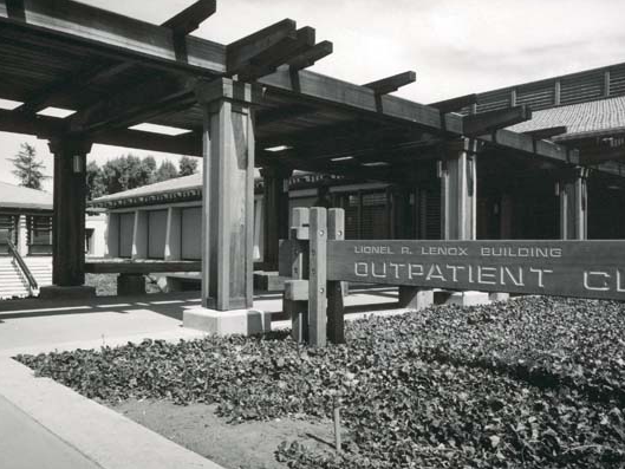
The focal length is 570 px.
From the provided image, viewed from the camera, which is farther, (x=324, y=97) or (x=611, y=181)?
(x=611, y=181)

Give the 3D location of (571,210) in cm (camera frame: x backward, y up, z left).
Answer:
(-1340, 56, -605)

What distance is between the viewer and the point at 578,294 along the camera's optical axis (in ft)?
13.1

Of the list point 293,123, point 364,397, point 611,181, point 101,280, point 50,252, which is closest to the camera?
point 364,397

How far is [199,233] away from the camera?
2468 cm

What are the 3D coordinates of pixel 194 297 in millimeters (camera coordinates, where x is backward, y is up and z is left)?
(-10723, -1188, 2253)

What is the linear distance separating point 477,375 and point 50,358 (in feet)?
12.4

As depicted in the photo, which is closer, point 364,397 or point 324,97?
point 364,397

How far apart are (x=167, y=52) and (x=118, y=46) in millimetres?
565

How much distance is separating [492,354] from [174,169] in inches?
2354

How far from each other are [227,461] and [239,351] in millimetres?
2492

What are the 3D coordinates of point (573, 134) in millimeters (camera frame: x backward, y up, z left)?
(-13119, 2313, -5992)

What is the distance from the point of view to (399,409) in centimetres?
378

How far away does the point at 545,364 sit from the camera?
5.10m

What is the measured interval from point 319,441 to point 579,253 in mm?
2229

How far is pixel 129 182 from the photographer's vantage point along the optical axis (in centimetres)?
5970

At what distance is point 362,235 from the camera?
19556mm

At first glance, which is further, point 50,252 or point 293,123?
point 50,252

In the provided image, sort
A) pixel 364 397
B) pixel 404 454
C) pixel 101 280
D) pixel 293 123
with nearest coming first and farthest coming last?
pixel 404 454 → pixel 364 397 → pixel 293 123 → pixel 101 280

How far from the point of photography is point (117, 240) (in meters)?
32.6

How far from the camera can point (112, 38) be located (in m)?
6.01

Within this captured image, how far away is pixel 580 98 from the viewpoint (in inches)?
873

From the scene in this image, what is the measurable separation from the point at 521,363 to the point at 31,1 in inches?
226
